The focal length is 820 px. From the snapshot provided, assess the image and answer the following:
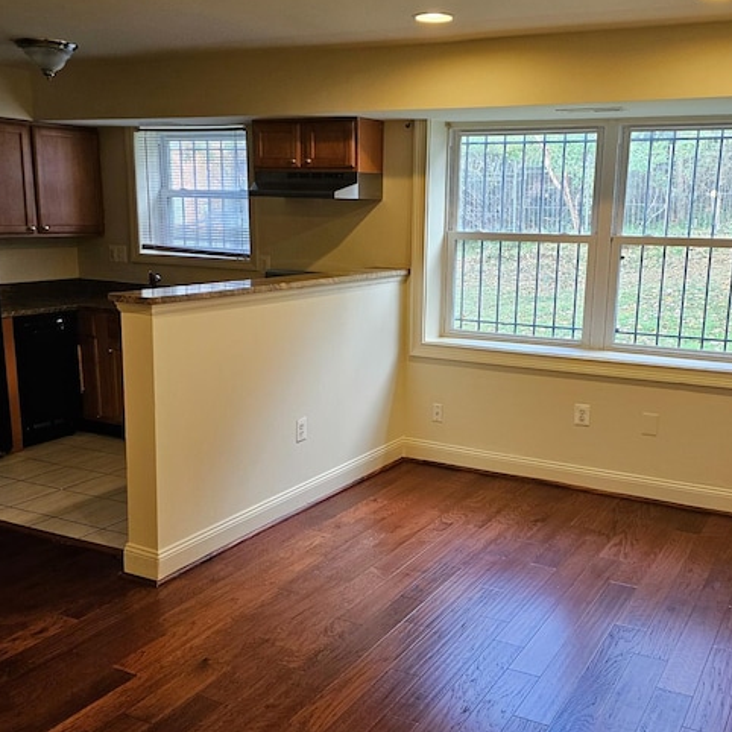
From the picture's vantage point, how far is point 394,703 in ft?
8.38

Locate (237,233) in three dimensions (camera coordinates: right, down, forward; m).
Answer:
(-0.84, -0.87, 5.49)

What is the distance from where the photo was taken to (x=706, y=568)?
11.5 ft

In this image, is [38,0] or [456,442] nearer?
[38,0]

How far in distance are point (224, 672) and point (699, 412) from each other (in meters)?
2.73

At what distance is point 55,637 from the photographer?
9.68ft

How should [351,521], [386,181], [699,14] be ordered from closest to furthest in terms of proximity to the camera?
[699,14], [351,521], [386,181]

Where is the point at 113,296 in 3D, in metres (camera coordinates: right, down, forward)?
(-0.96, -0.26, 3.21)

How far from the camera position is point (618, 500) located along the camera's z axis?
4.37 m

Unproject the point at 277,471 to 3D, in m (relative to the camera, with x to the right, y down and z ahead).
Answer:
(-0.43, 0.51, 4.00)

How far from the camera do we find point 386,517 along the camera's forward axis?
4126mm

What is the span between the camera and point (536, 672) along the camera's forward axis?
2735 mm

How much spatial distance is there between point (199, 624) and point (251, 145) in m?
3.09

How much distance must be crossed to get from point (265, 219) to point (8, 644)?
308 cm

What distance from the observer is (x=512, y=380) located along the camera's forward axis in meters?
4.67

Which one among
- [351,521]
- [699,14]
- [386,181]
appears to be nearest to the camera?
[699,14]

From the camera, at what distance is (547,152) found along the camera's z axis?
4566 millimetres

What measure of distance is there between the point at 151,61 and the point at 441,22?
6.61ft

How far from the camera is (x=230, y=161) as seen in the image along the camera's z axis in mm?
5463

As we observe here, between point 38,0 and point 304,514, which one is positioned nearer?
point 38,0

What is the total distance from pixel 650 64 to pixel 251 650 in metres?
2.91

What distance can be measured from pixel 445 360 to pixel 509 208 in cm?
95
